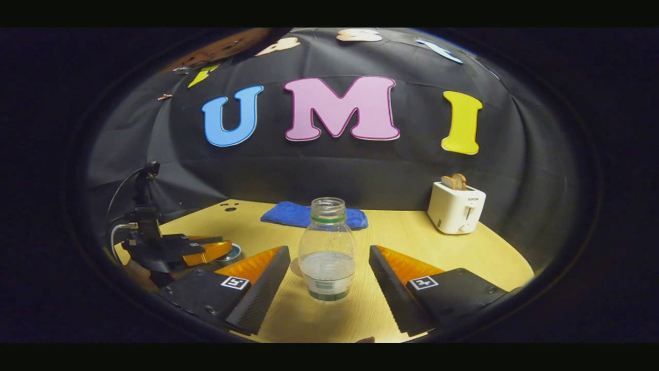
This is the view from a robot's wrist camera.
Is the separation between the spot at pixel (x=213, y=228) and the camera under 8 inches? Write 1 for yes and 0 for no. 0
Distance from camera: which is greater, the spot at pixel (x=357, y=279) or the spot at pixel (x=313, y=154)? the spot at pixel (x=313, y=154)
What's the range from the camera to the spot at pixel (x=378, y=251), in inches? I'd estimate 5.1 inches.
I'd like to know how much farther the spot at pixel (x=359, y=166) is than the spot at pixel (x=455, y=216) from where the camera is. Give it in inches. Something like 6.7 inches.
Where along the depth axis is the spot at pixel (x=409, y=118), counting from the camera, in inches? Its depth is about 15.2 inches.
